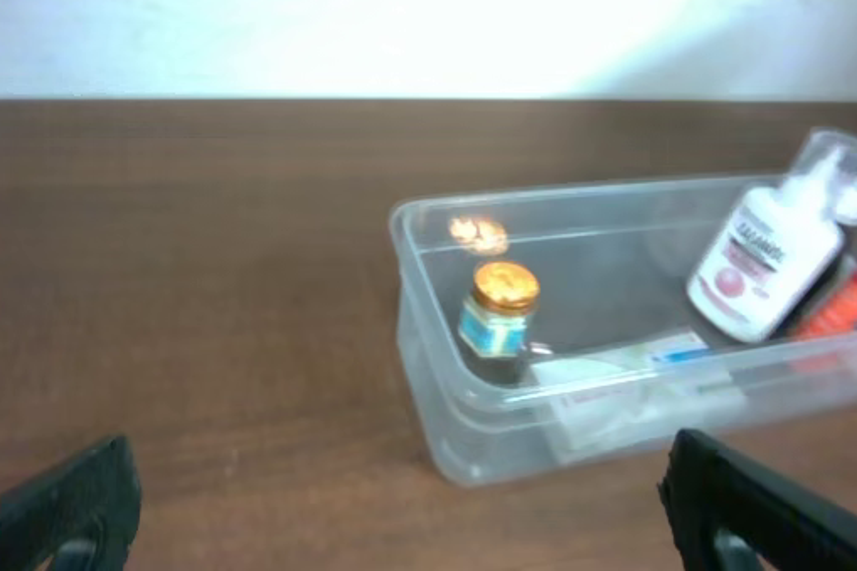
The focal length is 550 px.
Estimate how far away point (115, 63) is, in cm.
51.9
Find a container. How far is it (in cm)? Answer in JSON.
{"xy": [610, 240], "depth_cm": 36.8}
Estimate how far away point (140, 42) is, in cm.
51.2
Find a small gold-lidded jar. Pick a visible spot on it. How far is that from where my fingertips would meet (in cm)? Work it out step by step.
Where the fingertips would meet: pixel (402, 462), depth ≈ 9.5 cm
Small gold-lidded jar: pixel (500, 300), depth ≈ 32.0 cm
Forward = object depth − fingertip depth = 32.0 − 9.5 = 22.5 cm
Right of the fingertips ≈ 5.5 cm
Down from the fingertips ≈ -1.5 cm
Total distance = √(forward² + right² + down²) = √(22.5² + 5.5² + (-1.5)²) = 23.2 cm
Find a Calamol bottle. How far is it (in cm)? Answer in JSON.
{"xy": [778, 243], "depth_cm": 34.2}
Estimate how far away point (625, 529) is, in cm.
28.1
